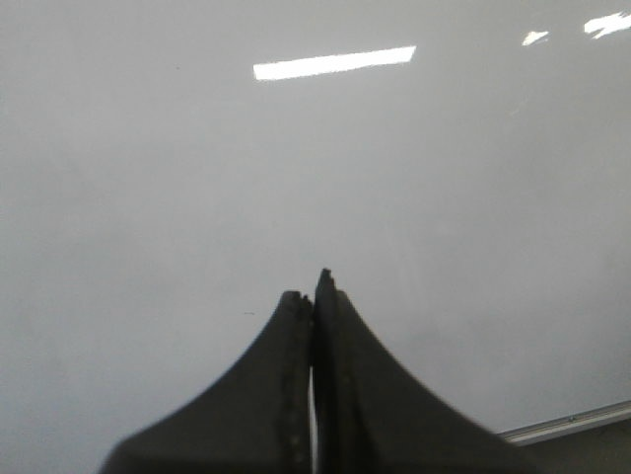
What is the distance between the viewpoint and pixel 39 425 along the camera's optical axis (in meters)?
0.358

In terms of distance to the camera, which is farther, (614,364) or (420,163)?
(614,364)

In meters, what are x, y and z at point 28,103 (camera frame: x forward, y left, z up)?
(0.312, 0.184, 0.071)

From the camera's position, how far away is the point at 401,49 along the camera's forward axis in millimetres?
345

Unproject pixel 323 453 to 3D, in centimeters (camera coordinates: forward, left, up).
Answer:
(8.5, -0.1, -4.2)

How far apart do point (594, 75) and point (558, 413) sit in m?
0.290

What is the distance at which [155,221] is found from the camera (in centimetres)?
34.0

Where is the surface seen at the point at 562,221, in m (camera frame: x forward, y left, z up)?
(0.393, -0.199, -0.005)

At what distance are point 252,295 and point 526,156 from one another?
0.236 metres

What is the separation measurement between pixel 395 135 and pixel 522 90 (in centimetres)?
10.2

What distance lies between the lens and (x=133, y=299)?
0.349m

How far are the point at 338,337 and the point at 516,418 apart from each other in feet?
1.331

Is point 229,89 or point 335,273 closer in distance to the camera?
point 229,89

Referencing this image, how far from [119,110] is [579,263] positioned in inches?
14.70

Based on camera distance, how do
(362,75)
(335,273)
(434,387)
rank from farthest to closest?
(434,387)
(335,273)
(362,75)

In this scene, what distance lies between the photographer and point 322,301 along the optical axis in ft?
0.373

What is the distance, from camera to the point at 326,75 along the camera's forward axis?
0.340 meters

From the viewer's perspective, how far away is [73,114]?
318 mm

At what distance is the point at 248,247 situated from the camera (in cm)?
35.5

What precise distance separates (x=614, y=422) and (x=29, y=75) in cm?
54.9

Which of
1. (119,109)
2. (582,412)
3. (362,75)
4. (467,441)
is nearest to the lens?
(467,441)

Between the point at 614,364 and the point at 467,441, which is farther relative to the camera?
the point at 614,364

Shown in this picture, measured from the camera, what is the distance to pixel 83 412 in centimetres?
36.1
